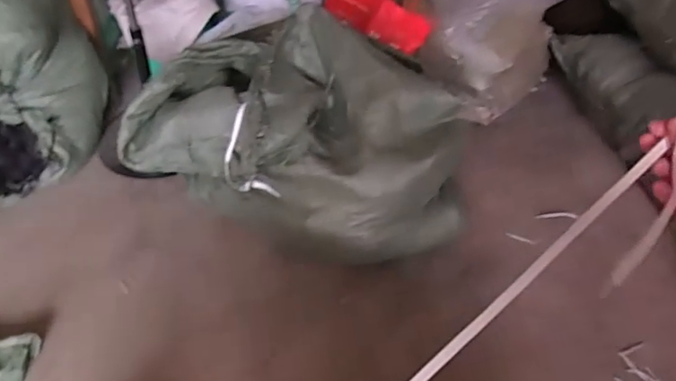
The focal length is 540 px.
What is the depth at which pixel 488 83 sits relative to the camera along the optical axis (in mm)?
1662

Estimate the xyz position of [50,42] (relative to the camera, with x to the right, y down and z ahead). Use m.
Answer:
(-0.762, -0.392, 1.402)

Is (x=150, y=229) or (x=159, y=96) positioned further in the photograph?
(x=150, y=229)

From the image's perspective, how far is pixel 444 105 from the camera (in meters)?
1.125

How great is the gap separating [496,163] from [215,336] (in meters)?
1.109

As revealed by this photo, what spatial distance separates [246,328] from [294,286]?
13.5 centimetres

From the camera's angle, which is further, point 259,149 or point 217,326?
point 217,326

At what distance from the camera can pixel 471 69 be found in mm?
1615

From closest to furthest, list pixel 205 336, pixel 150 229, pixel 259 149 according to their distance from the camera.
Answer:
pixel 259 149, pixel 205 336, pixel 150 229

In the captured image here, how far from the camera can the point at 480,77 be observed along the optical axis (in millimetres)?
1640

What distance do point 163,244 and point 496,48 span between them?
1074mm

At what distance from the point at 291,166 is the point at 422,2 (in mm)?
801

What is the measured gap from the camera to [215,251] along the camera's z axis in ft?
4.183

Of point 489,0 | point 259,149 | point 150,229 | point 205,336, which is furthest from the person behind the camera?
point 489,0

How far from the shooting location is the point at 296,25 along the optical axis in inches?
46.10

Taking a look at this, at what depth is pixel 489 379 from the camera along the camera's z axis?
1.049 metres

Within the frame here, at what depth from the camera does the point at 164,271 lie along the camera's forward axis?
1.234 metres

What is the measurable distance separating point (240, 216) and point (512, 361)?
2.136 ft

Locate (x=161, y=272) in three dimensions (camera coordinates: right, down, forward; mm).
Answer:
(-405, 188, 1230)

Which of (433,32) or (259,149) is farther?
(433,32)

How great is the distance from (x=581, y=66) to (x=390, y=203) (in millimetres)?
900

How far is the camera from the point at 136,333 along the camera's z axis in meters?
1.141

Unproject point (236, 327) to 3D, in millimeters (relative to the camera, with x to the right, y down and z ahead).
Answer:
(-219, 295, 1168)
